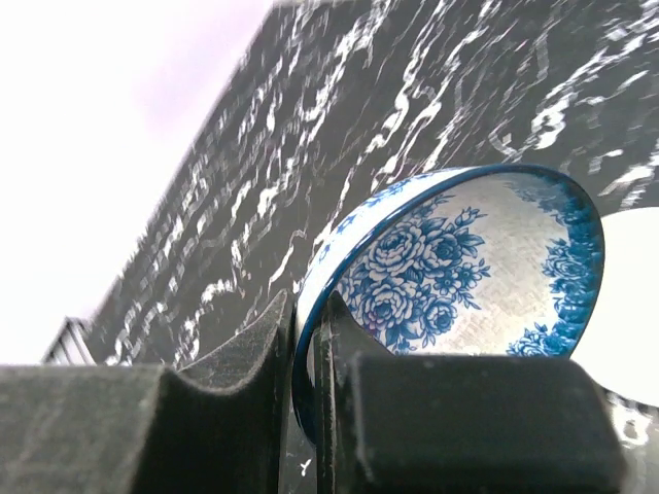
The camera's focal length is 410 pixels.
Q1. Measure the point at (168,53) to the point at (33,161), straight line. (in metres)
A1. Approximately 0.269 metres.

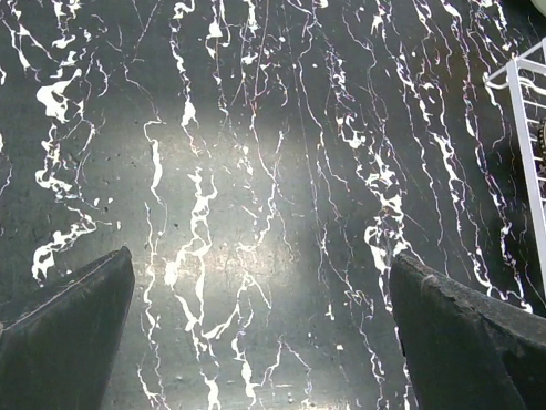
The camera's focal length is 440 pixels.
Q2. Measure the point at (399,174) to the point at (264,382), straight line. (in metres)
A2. Approximately 0.276 metres.

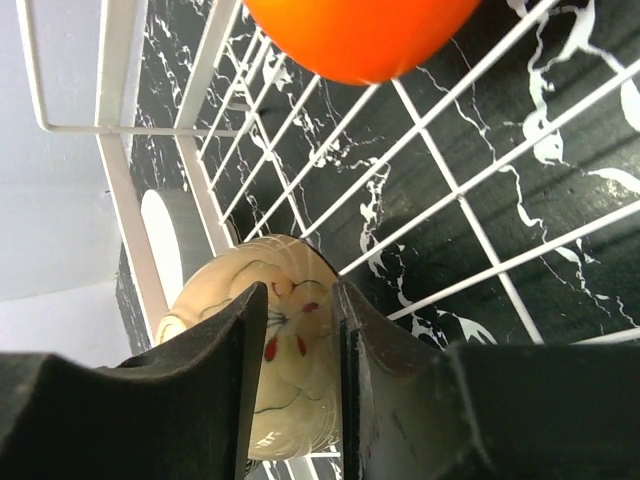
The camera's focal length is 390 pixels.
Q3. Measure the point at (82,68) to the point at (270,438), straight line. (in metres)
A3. Approximately 0.554 metres.

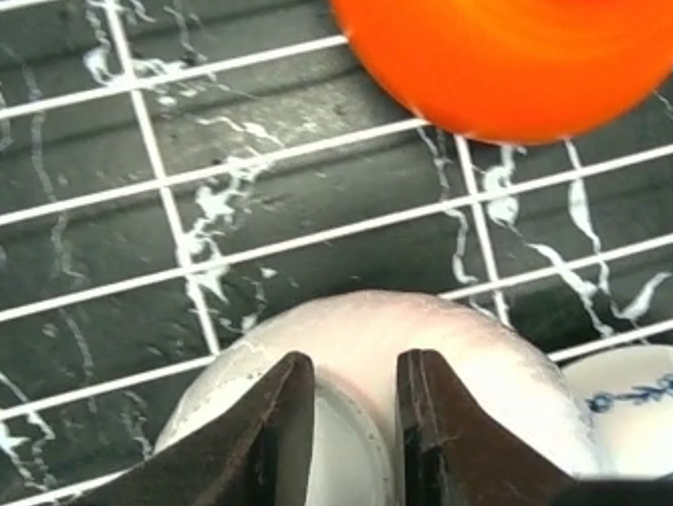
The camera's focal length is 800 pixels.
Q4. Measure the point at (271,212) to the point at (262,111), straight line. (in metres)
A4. Approximately 0.034 metres.

